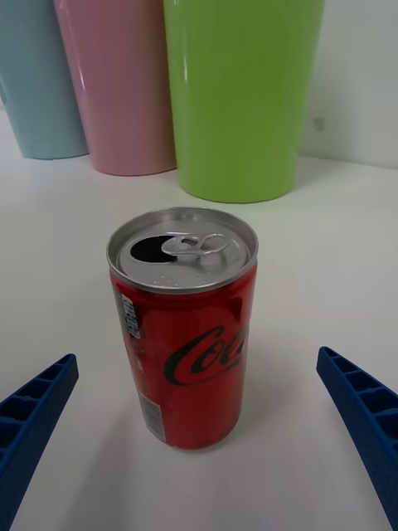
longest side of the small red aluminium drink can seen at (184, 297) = 11 centimetres
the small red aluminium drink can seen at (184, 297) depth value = 10 centimetres
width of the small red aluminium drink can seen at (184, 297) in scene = 5 centimetres
